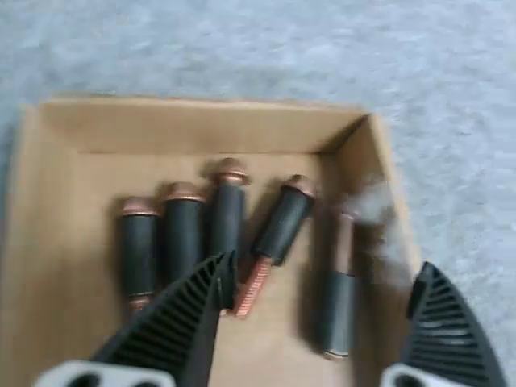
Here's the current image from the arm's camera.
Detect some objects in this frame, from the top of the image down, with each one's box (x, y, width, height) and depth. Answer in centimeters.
cardboard box: [0, 97, 420, 290], 15.3 cm
black copper bolt: [208, 157, 41, 157], 17.0 cm
black copper bolt: [235, 175, 80, 143], 16.7 cm
black copper bolt: [163, 181, 42, 105], 16.6 cm
black copper bolt: [119, 197, 39, 117], 16.0 cm
black copper bolt: [320, 209, 36, 151], 16.6 cm

